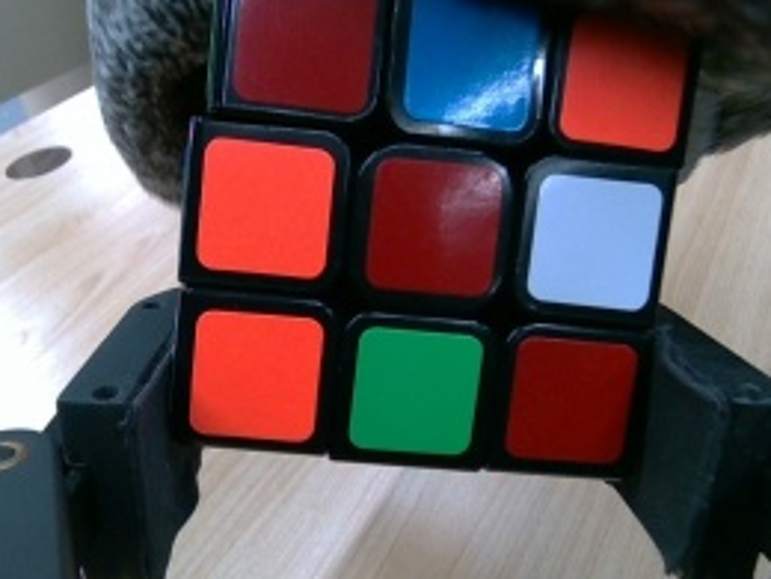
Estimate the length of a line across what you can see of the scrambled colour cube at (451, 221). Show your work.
Real size ≈ 6.1 cm
Edges: (184, 191), (661, 246)
Apparent size = √((661 - 184)² + (246 - 191)²) = 480 px
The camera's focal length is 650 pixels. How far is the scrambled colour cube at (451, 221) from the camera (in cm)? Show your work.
Distance = focal length · real size / apparent size = 650 · 6.1 / 480 = 8.3 cm
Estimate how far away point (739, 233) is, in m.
0.29
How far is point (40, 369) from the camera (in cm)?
29.2
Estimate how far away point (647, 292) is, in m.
0.08
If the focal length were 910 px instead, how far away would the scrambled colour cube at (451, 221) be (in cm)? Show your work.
Distance = focal length · real size / apparent size = 910 · 6.1 / 480 = 11.6 cm
